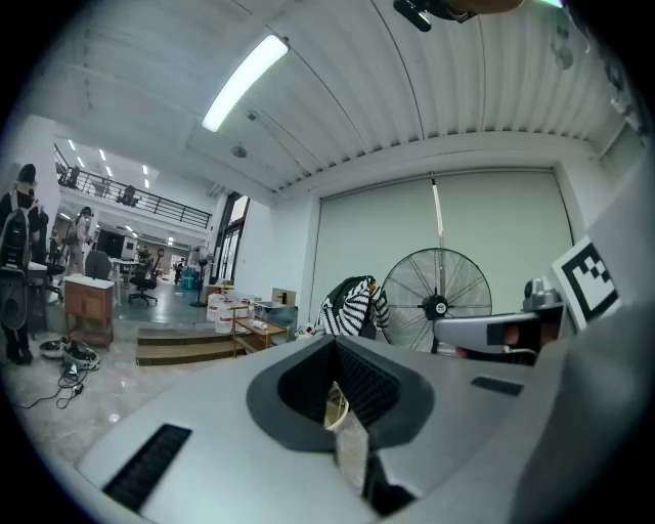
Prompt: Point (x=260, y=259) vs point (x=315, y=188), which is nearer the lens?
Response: point (x=315, y=188)

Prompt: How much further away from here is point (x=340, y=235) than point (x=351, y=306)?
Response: 3.3 ft

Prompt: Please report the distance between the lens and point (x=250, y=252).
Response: 10.3 ft

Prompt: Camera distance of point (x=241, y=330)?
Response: 6.7 ft

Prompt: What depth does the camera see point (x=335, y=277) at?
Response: 6.9 ft

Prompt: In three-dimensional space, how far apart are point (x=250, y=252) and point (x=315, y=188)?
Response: 6.5 ft

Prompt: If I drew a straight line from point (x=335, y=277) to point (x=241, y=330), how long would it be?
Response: 5.4 ft

